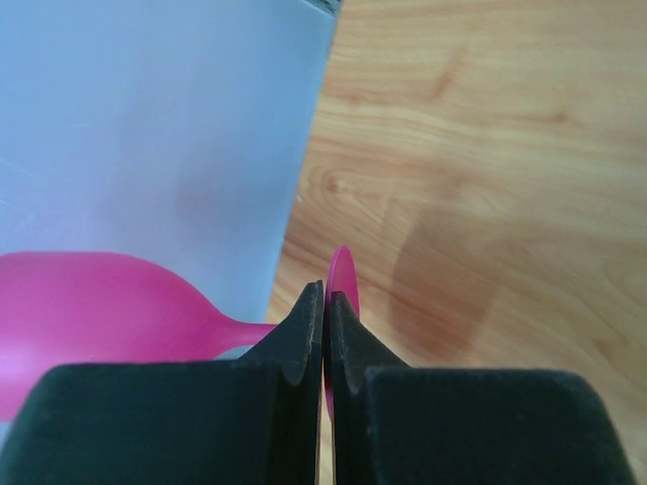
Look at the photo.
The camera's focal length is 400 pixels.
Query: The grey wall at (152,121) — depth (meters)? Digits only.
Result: 0.262
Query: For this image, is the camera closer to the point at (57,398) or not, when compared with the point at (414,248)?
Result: Yes
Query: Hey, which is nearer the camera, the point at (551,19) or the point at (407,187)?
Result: point at (551,19)
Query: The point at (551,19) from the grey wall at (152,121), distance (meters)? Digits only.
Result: 0.233
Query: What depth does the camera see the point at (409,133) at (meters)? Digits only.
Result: 0.210
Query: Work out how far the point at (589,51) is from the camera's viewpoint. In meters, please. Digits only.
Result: 0.148
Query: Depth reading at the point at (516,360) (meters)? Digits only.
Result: 0.165
